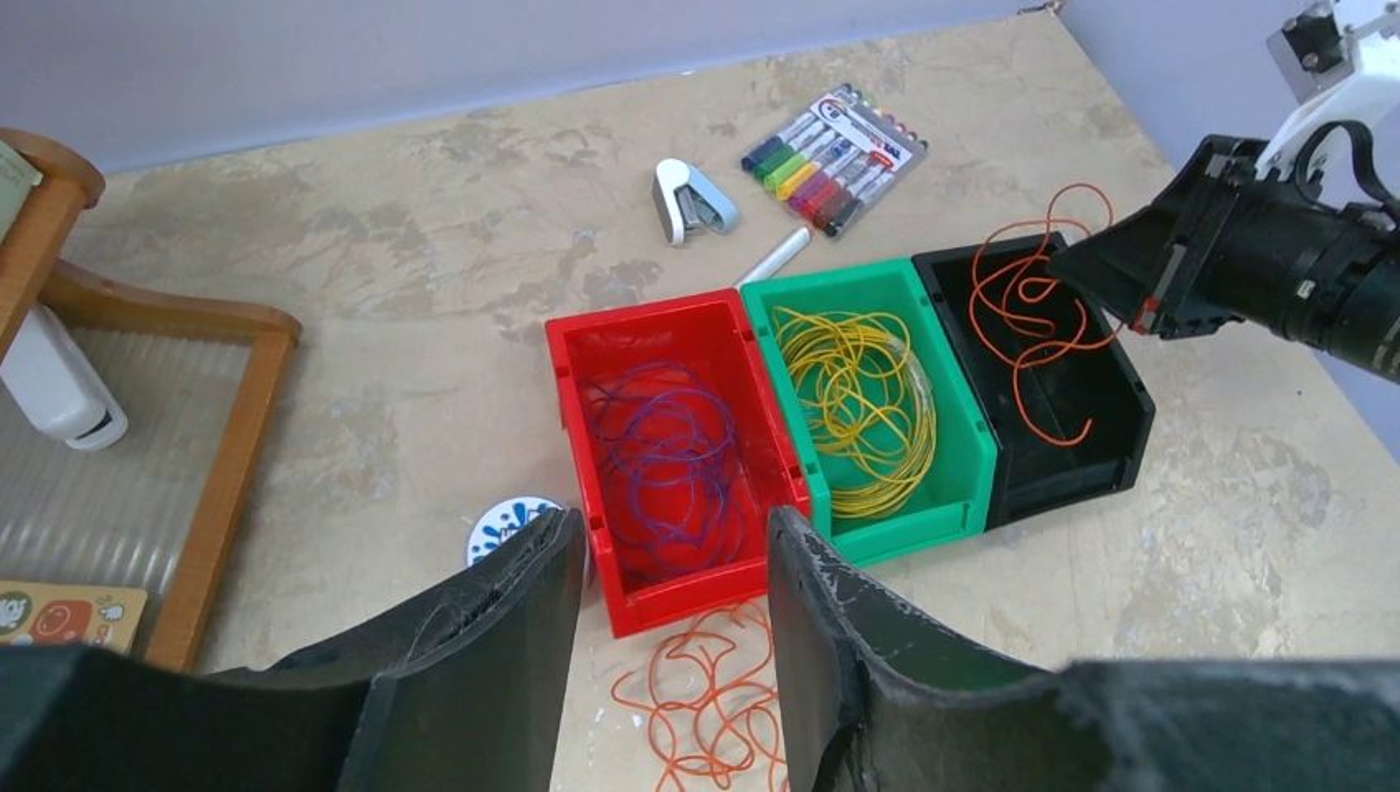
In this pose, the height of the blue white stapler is 27 mm.
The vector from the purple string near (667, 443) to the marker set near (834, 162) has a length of 283 mm.
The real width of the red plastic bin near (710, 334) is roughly 118 mm.
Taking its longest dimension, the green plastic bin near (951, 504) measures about 181 mm.
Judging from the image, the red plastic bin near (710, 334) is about 178 mm long.
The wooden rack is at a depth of 298 mm.
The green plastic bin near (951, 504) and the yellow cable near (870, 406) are 92 mm apart.
